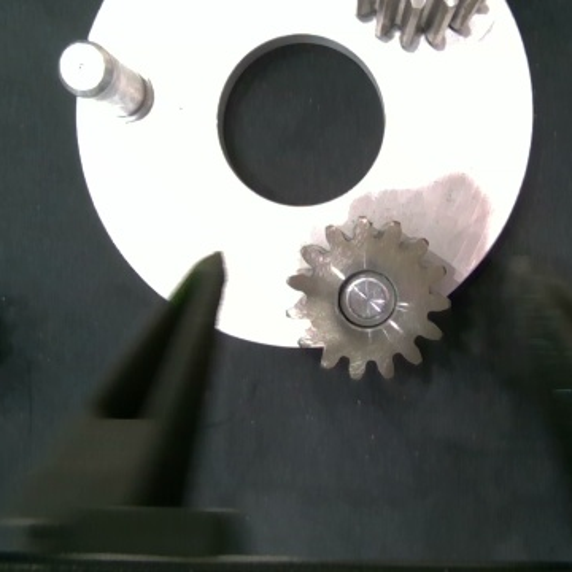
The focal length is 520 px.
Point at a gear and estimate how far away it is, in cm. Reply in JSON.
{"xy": [367, 280], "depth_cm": 12.3}
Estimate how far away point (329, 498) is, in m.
0.171
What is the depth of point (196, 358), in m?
0.094
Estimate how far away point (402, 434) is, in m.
0.168
